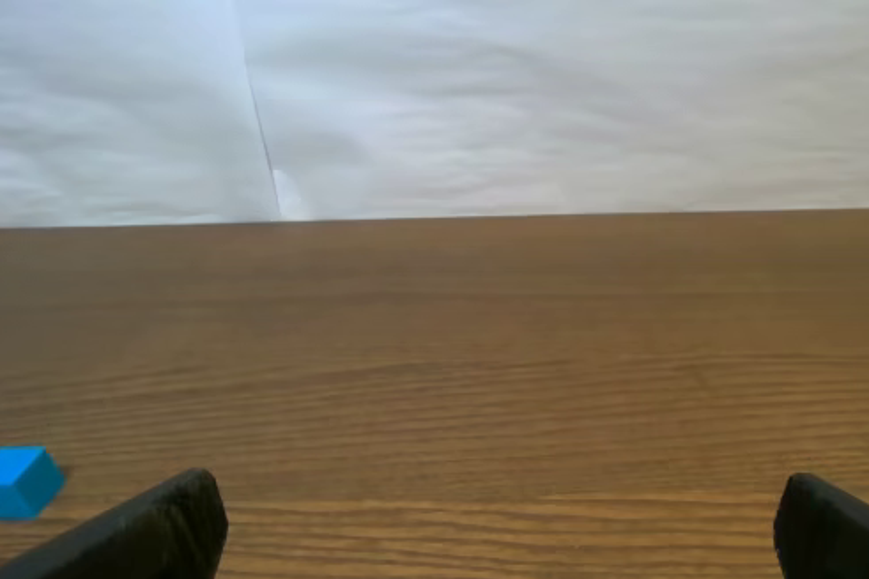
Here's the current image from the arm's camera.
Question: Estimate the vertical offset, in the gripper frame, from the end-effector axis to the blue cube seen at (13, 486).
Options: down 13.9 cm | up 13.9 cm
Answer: down 13.9 cm

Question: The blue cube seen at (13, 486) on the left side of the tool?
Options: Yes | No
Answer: Yes

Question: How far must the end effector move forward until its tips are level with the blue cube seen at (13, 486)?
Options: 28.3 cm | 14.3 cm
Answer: 14.3 cm

